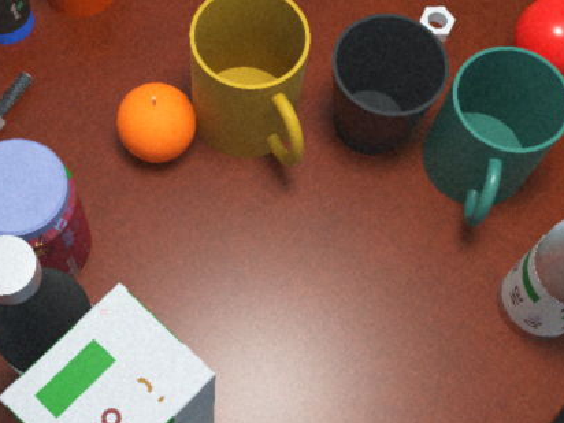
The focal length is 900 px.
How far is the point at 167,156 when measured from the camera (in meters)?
0.675

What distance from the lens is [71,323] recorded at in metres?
0.492

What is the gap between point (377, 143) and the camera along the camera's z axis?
0.690 m

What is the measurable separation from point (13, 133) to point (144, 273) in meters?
0.158

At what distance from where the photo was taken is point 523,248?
27.52 inches

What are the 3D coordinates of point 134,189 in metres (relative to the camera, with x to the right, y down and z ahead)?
(-0.114, -0.017, 0.693)

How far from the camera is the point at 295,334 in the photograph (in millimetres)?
659

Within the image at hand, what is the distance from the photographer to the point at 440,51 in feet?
2.157

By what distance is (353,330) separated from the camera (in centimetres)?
66.4

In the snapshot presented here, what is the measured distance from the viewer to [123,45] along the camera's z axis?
0.741 meters

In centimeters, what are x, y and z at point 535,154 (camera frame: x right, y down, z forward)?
(17.5, -4.0, 62.9)

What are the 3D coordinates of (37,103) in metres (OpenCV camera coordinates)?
(-0.196, -0.087, 0.715)

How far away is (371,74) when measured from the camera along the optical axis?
71.9 centimetres
